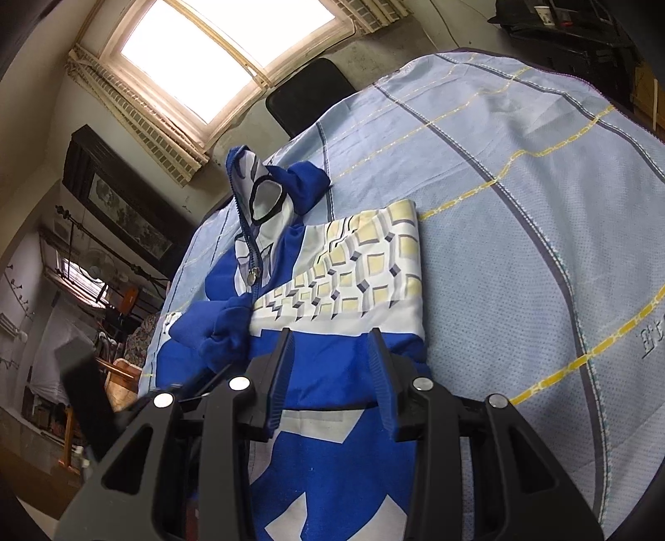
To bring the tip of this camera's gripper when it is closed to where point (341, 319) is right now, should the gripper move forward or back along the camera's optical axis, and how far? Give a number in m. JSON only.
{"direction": "forward", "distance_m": 0.064}

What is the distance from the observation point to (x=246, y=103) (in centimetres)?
111.9

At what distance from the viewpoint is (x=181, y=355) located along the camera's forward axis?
9.99 inches

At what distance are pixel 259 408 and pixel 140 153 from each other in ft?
6.405

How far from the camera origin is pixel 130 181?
1.319 meters

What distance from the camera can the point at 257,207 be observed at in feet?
1.053

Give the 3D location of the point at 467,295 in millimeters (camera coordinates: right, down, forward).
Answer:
(86, 14, 143)

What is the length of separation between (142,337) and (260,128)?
2249mm

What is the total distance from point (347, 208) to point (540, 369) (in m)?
0.243

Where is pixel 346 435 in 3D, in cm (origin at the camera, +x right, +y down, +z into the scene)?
(1.1, 10.3, 13.8)

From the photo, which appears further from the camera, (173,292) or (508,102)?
(173,292)

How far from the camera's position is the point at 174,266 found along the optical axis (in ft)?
6.044

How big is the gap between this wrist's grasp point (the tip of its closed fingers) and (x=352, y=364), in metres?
0.042

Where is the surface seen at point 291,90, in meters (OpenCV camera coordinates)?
(-0.196, -0.927, 1.047)

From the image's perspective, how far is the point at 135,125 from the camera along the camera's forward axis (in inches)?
38.16

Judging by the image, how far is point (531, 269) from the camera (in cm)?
11.9

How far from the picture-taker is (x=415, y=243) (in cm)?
17.5

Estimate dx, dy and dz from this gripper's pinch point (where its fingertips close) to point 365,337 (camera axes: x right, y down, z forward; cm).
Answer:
(2.2, 0.7, 3.8)

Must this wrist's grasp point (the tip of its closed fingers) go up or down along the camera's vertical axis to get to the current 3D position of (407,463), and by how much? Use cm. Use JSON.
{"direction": "down", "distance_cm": 6.3}

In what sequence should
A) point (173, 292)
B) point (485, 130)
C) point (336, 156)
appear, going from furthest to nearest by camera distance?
1. point (173, 292)
2. point (336, 156)
3. point (485, 130)

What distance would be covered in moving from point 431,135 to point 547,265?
0.216 m

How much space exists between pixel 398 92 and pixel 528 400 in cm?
51.3

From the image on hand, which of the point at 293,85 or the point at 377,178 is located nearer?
the point at 377,178

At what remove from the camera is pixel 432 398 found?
68mm

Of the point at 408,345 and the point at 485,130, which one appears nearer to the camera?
the point at 408,345

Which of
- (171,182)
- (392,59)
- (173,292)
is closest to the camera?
(173,292)

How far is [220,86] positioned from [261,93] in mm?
291
